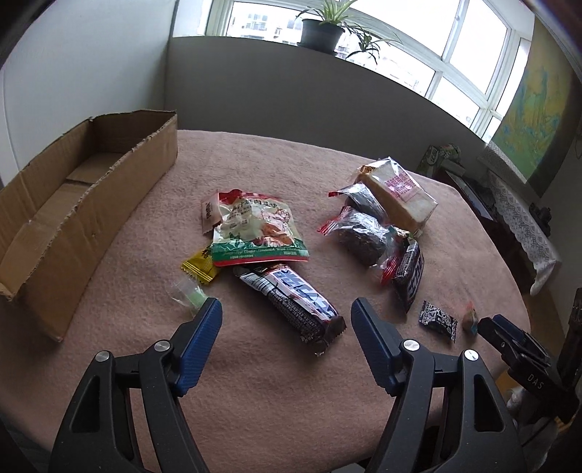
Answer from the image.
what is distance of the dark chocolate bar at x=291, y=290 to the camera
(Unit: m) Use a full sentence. From the lens, the dark chocolate bar at x=291, y=290 is about 0.149 m away.
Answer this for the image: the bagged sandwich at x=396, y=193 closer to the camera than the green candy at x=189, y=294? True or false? False
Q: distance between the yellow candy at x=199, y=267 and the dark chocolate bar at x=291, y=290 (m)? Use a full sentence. Measured point to point, the yellow candy at x=199, y=267 and the dark chocolate bar at x=291, y=290 are 0.071 m apart.
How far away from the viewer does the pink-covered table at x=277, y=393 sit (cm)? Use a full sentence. The pink-covered table at x=277, y=393 has a depth from the camera of 11.6 cm.
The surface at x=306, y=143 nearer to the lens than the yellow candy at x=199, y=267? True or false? False
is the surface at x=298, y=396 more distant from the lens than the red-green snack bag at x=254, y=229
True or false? False
